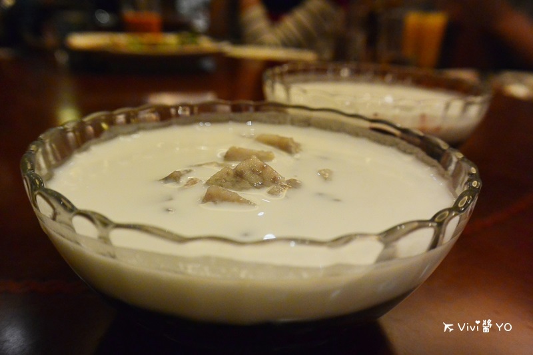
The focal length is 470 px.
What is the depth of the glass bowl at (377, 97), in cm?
30.7
